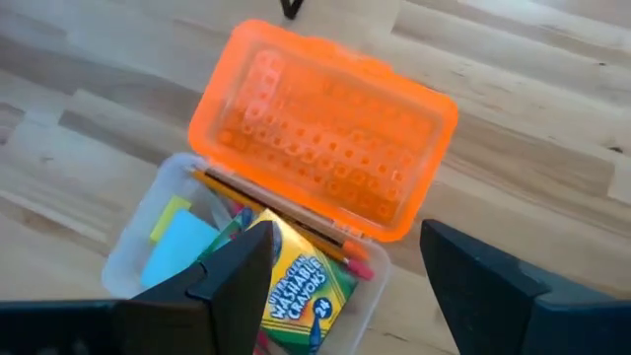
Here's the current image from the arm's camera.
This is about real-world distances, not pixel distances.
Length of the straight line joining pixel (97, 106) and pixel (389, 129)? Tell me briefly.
Roughly 310 millimetres in a straight line.
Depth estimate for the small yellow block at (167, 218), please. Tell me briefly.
Somewhere near 295 millimetres.
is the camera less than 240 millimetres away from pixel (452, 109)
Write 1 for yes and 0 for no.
0
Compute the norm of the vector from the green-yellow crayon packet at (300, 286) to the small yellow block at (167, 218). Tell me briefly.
That's roughly 144 millimetres.
